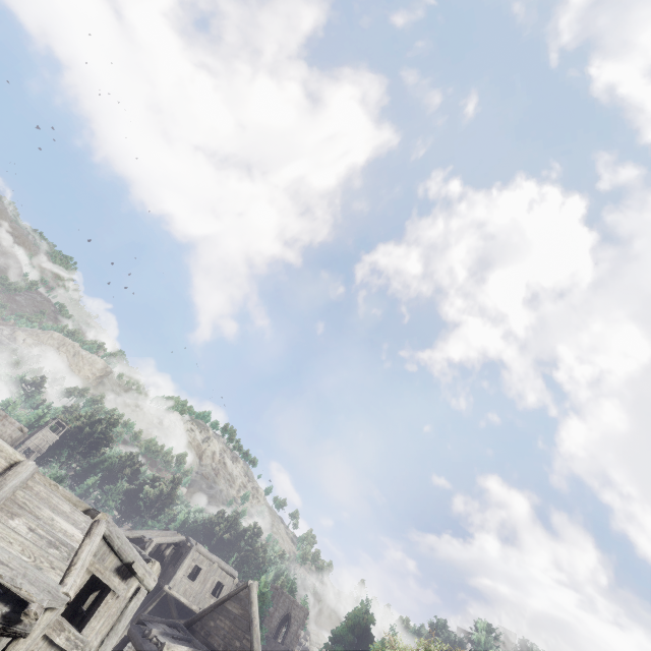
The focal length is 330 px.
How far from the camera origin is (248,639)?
575 inches

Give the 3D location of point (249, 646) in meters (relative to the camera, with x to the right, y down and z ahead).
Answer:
(-3.32, 14.07, 14.27)

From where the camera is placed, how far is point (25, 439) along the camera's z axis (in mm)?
61312

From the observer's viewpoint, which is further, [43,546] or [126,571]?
[126,571]

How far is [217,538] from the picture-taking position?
72875 mm

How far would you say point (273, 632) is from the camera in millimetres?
39469

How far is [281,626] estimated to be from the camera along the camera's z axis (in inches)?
1726

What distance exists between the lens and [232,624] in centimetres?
1595

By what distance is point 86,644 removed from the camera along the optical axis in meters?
8.26

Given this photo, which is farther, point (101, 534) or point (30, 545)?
point (101, 534)

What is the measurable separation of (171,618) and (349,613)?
21335 millimetres

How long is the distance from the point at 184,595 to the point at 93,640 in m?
19.6

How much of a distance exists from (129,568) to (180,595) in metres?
19.5

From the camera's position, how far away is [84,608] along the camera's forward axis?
36.7 feet

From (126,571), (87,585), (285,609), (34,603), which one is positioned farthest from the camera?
(285,609)

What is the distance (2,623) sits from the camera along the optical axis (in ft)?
20.0

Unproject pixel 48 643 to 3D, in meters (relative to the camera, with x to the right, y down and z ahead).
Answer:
(-6.75, 7.74, 7.93)

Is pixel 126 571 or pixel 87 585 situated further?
pixel 87 585

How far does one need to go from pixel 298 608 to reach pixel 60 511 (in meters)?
46.6

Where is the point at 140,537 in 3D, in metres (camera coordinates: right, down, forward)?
(-15.30, 17.57, 26.97)

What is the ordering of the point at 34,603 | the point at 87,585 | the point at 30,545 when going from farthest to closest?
the point at 87,585 → the point at 30,545 → the point at 34,603

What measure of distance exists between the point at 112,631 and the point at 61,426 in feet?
250

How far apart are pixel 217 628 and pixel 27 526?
14086 millimetres
